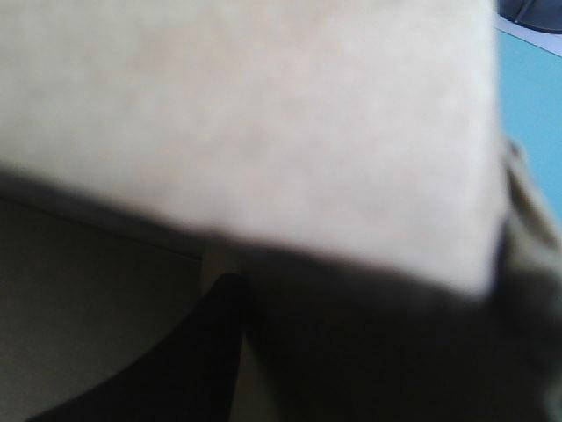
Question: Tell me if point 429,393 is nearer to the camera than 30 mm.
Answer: No.

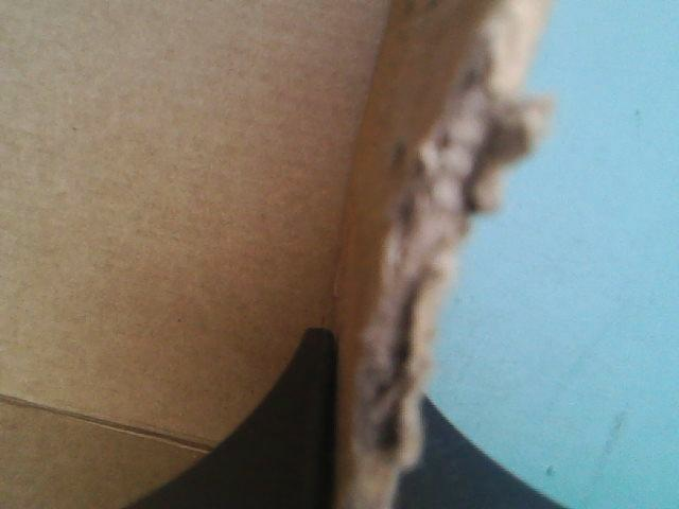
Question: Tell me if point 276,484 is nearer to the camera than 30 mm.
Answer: No.

